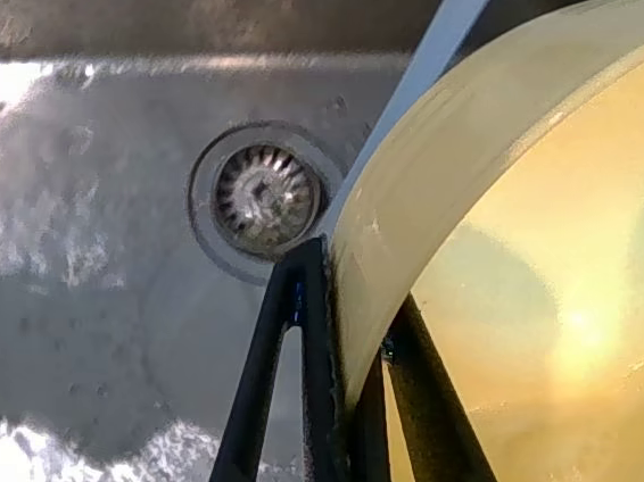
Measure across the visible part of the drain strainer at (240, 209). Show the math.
Actual size ≈ 10.3 cm
Edge pixels: (204, 247), (308, 139)
Size in the image = sqrt((308 - 204)^2 + (247 - 139)^2) = 150 px
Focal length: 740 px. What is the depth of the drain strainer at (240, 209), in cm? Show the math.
Depth = focal length * actual size / size in the image = 740 * 10.3 / 150 = 50.8 cm
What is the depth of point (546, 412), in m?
0.165
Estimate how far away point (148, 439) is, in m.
0.445
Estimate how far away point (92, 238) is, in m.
0.460
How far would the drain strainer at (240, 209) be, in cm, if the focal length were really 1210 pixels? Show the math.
Depth = focal length * actual size / size in the image = 1210 * 10.3 / 150 = 83.1 cm
